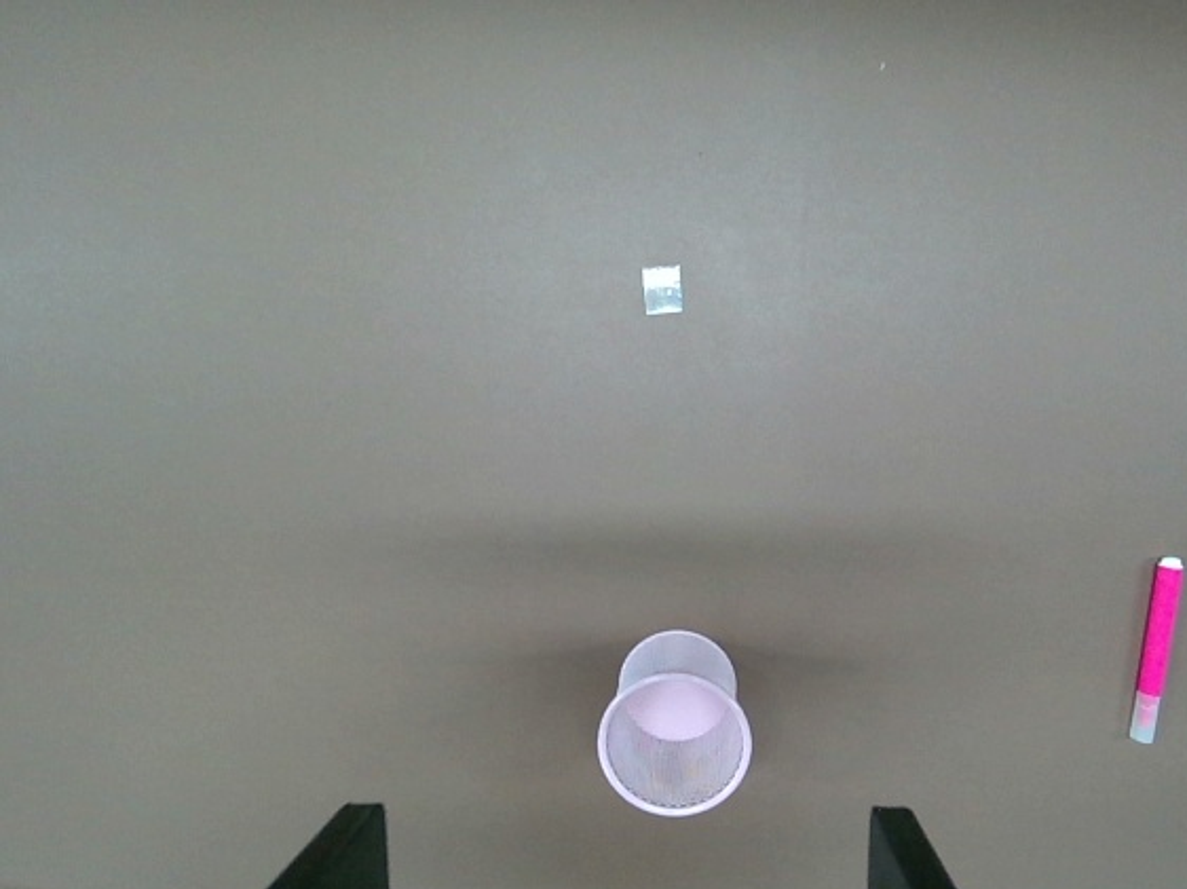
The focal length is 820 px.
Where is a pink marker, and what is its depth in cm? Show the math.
Pixel: (1166, 592)
Endpoints: (1141, 742), (1172, 559)
Span in pixels = sqrt((1172 - 1141)^2 + (742 - 559)^2) = 186 px
Real span: about 13.4 cm
Distance from the camera = focal length * real span / span in pixels = 820 * 13.4 / 186 = 59.1 cm
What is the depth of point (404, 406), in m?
0.54
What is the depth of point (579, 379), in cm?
53.4
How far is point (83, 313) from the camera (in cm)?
52.9
